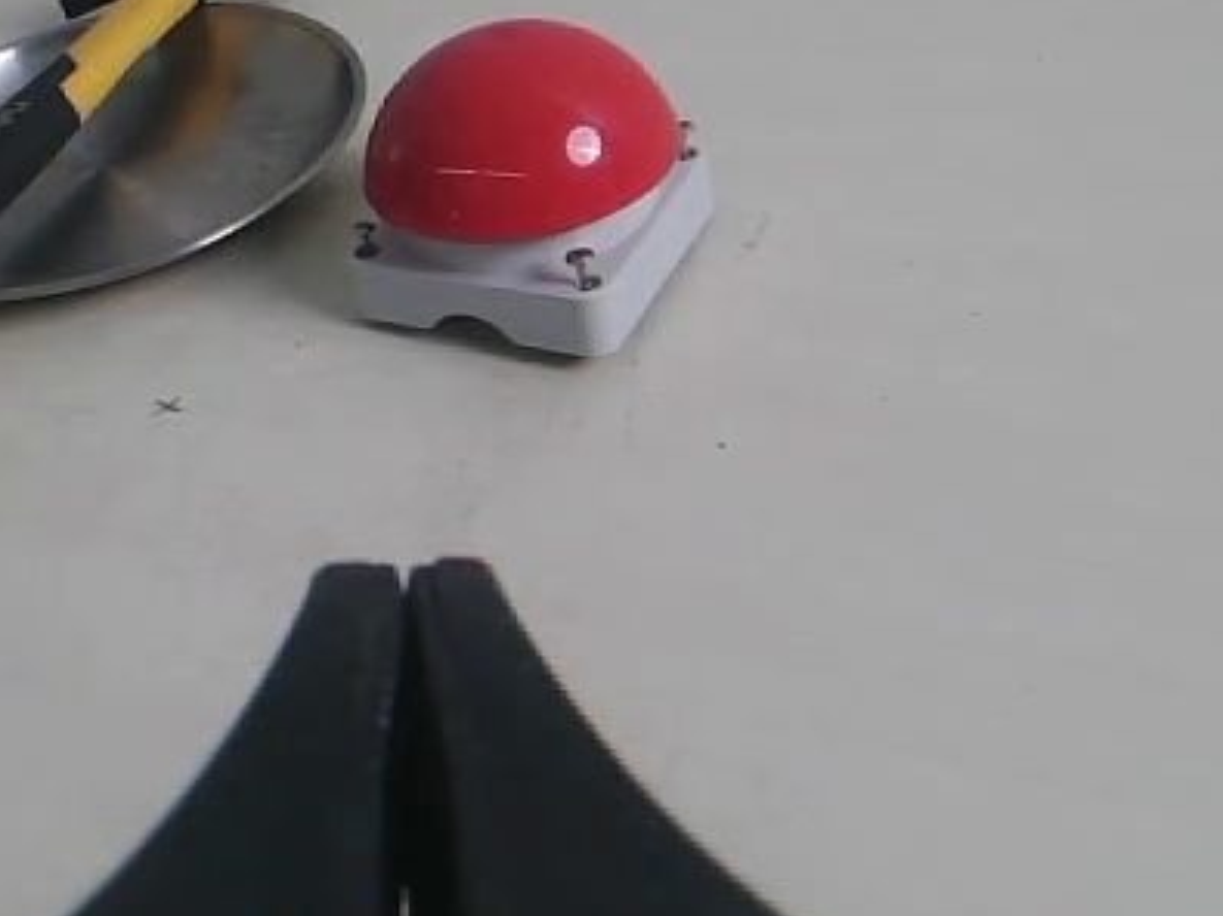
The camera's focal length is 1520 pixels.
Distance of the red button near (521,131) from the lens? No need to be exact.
41 cm, roughly.
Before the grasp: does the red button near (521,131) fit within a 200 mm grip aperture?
yes
